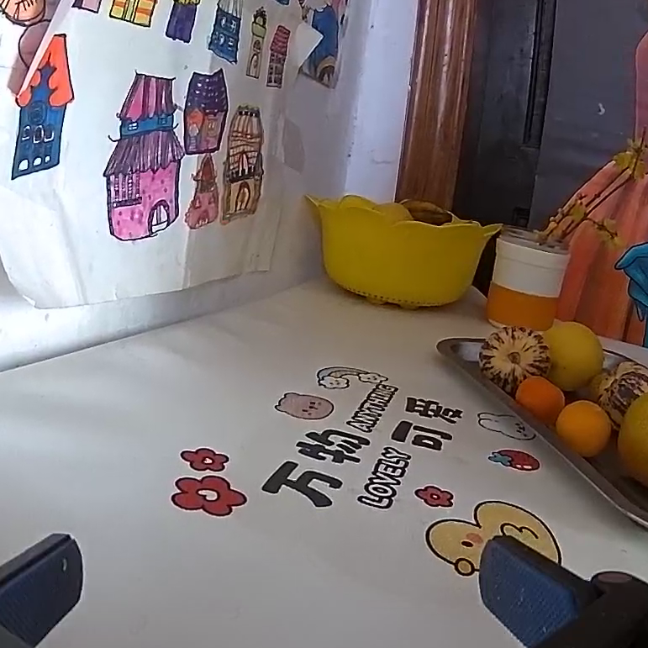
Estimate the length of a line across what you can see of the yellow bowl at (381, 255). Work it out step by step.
Real size: about 15.9 cm
Opposite edges: (323, 239), (474, 272)
Size in the image = sqrt((474 - 323)^2 + (272 - 239)^2) = 155 px
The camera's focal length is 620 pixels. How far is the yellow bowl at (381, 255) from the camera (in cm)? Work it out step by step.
Depth = focal length * real size / size in the image = 620 * 15.9 / 155 = 63.6 cm
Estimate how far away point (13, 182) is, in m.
0.28
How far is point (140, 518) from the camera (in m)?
0.23
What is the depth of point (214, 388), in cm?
35.8
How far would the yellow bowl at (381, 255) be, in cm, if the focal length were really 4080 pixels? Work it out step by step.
Depth = focal length * real size / size in the image = 4080 * 15.9 / 155 = 418.5 cm
